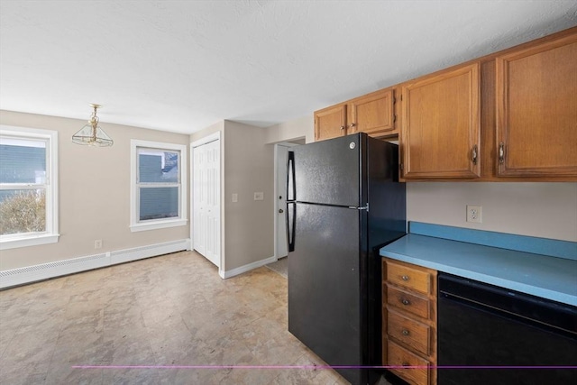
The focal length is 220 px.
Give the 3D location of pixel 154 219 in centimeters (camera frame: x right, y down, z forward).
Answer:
(-246, 50, 400)

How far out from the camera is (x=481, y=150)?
1390 millimetres

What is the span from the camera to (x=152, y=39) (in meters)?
1.36

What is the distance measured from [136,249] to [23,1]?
3.51 metres

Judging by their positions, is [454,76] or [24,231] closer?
[454,76]

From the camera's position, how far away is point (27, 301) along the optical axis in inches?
98.5

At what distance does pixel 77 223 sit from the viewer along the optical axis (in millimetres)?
3230

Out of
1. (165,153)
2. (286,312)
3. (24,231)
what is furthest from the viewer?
(165,153)

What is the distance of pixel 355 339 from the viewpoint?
1470 mm

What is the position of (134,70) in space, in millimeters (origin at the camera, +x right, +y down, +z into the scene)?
(-1240, -981, 1756)

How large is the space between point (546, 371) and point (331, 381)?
1172mm

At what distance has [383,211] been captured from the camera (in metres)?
1.65

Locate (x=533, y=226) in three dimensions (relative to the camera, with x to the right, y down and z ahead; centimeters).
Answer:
(165, 23, 147)

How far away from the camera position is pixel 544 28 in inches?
48.6

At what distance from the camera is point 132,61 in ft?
5.33

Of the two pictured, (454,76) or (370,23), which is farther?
(454,76)

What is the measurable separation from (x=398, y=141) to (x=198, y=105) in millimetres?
2199

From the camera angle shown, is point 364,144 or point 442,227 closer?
point 364,144

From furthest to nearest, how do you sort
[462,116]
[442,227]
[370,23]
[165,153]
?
1. [165,153]
2. [442,227]
3. [462,116]
4. [370,23]

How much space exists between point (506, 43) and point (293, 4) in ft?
4.52

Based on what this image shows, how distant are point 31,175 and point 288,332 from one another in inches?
156

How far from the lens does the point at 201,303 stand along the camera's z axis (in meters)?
2.53

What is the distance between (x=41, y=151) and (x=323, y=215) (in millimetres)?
4046
